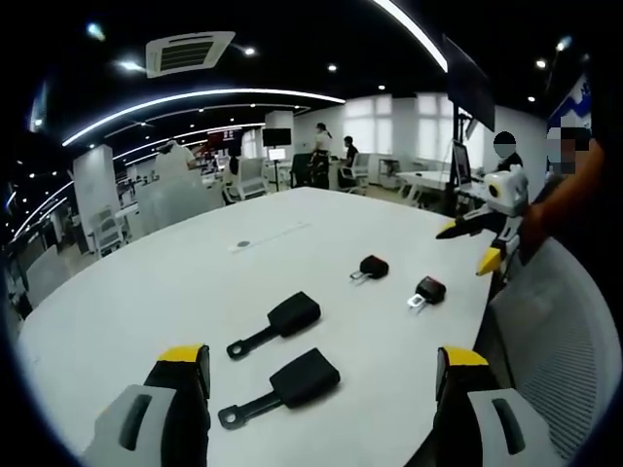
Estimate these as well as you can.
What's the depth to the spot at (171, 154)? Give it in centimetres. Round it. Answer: Roughly 188 cm.
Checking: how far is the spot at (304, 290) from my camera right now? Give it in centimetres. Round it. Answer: It's roughly 39 cm from the lens.
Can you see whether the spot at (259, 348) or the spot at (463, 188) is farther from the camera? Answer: The spot at (463, 188) lies farther out.
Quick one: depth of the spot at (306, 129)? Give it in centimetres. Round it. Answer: Approximately 584 cm.
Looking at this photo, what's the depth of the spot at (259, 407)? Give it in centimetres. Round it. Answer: Roughly 18 cm from the viewpoint.
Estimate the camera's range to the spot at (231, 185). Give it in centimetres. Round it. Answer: Depth: 283 cm.
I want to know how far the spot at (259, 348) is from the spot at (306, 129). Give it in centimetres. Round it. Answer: My estimate is 687 cm.
